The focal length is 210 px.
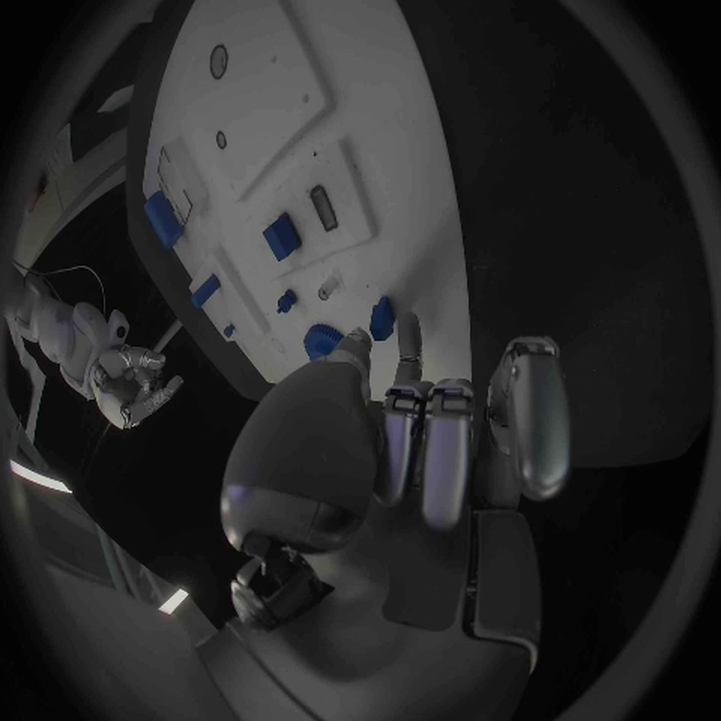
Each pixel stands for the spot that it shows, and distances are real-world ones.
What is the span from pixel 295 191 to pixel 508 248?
0.14 meters

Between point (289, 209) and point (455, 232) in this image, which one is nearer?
point (455, 232)

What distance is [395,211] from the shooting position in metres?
0.11

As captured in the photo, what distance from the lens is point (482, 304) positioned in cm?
12.7

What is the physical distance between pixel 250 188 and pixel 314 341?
0.13 metres

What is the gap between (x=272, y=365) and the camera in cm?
33.3

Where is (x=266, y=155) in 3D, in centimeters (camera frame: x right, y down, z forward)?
(-6.5, -11.0, 10.1)

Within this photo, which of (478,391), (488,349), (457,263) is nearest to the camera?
(457,263)

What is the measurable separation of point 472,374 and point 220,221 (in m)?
0.28

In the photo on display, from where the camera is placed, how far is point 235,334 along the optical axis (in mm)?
287

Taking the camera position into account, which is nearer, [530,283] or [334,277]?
[530,283]

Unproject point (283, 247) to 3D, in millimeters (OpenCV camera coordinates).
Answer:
(-57, -64, 127)

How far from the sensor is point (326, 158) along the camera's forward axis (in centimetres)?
9.4

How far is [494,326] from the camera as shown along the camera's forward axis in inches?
5.25

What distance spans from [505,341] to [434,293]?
0.07m

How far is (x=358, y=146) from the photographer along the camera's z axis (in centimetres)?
9.1

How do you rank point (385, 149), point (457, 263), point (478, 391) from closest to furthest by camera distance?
1. point (385, 149)
2. point (457, 263)
3. point (478, 391)

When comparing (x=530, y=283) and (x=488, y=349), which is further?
(x=488, y=349)

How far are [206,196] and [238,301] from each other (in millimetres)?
108

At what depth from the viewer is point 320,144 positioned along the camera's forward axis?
0.313 ft

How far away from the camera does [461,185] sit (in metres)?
0.09

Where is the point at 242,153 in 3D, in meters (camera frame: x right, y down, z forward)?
(-0.088, -0.120, 0.103)

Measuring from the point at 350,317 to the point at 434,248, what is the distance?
0.301ft
